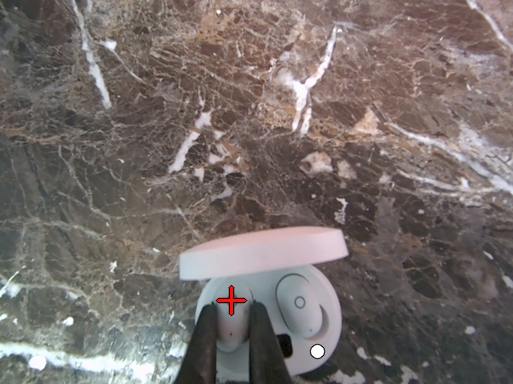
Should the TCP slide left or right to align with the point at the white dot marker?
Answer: right
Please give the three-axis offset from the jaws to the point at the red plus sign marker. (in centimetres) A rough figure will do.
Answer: right 0 cm; up 1 cm; back 0 cm
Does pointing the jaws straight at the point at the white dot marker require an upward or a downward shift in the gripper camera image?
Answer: down
